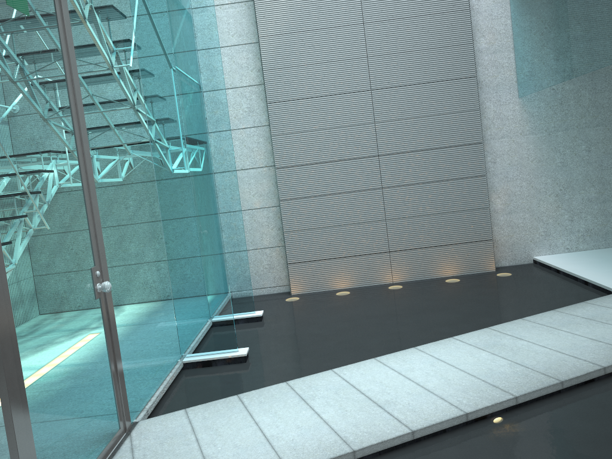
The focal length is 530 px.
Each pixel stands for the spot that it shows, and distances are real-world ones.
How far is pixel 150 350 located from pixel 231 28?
134 inches

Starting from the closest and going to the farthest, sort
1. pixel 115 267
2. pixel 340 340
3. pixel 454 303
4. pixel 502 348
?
pixel 115 267, pixel 502 348, pixel 340 340, pixel 454 303

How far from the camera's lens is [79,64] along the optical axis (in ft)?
8.07

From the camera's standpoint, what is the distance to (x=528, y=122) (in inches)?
204

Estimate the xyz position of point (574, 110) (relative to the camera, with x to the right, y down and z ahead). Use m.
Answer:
(2.61, -0.98, 5.16)

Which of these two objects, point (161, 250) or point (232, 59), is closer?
point (161, 250)

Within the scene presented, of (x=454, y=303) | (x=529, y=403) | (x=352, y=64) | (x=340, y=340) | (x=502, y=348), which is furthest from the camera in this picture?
(x=352, y=64)

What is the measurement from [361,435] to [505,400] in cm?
68

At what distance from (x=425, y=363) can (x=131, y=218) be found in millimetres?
1784

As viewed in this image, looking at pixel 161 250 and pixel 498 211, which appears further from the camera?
pixel 498 211

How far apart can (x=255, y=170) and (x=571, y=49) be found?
292 centimetres

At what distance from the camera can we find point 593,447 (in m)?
2.01

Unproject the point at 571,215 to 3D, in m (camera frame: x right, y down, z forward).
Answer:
(2.62, 0.04, 5.23)

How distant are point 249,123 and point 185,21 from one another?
1.95 metres

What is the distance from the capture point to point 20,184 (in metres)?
1.87

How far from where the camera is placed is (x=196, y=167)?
3381mm

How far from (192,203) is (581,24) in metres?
3.06

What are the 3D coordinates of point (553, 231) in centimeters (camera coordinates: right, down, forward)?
(245, 20, 525)

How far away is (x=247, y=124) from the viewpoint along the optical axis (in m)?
5.23

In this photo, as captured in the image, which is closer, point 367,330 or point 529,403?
point 529,403

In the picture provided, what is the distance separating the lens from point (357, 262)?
5125 mm

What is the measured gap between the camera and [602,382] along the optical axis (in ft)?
8.28

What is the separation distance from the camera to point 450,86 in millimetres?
4990
